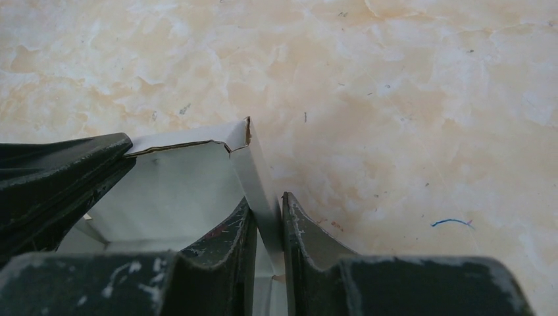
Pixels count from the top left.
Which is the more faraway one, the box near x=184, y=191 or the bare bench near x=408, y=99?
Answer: The bare bench.
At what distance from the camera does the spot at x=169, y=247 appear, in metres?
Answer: 0.168 metres.
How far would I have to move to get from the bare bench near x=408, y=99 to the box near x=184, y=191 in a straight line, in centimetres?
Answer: 14.5 centimetres.
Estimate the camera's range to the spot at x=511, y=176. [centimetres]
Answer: 15.3 centimetres.
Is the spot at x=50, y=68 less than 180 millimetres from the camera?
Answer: No.
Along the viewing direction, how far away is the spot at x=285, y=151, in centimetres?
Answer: 18.5 centimetres.
